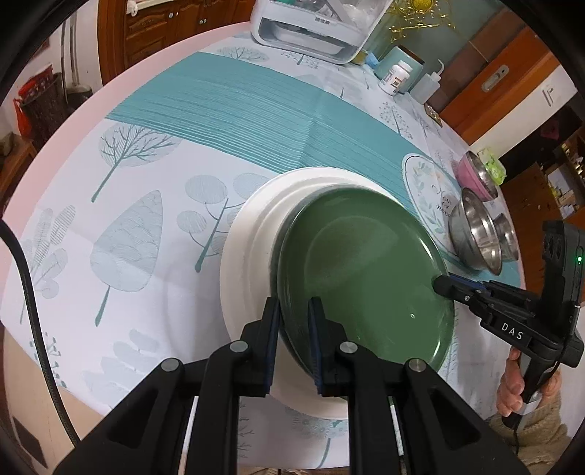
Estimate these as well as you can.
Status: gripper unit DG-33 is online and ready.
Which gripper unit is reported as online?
The gripper unit reported as online is DG-33.
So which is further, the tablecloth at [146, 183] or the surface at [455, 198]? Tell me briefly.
The surface at [455, 198], I'd say.
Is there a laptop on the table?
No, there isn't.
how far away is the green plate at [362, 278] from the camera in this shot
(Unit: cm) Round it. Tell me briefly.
Approximately 15 cm.
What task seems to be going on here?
Stacking or unstacking dishes.
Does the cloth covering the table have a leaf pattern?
Yes, it does.
